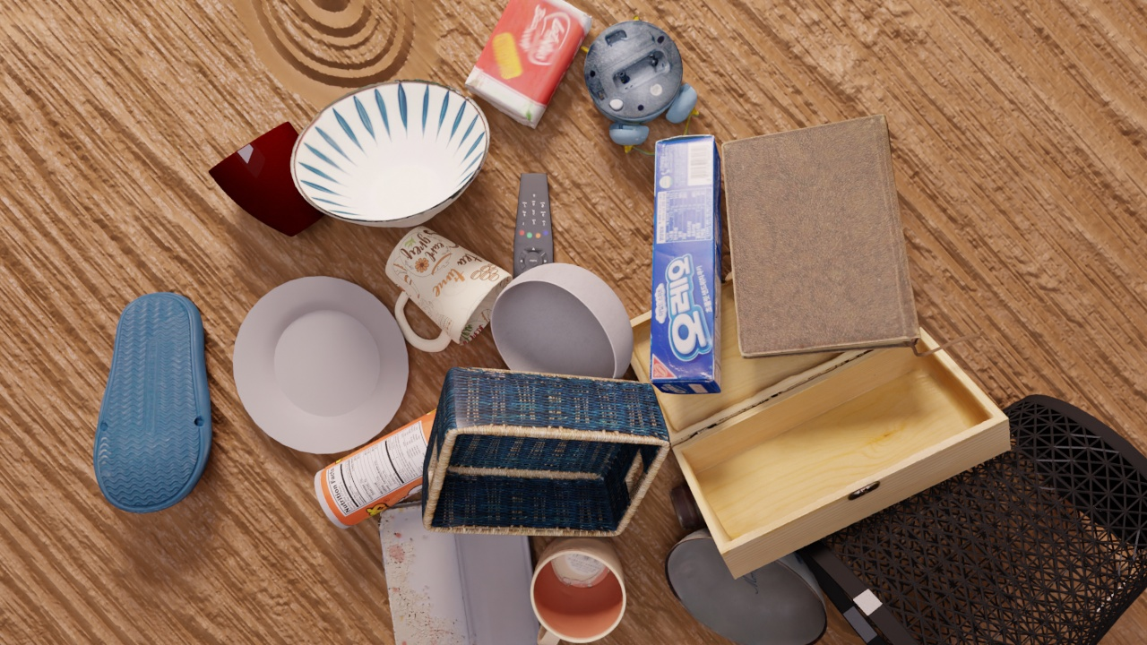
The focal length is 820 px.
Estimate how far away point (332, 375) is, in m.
0.80
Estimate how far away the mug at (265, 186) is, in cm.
77.6
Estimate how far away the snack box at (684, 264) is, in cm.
72.6
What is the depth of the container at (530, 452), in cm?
71.2
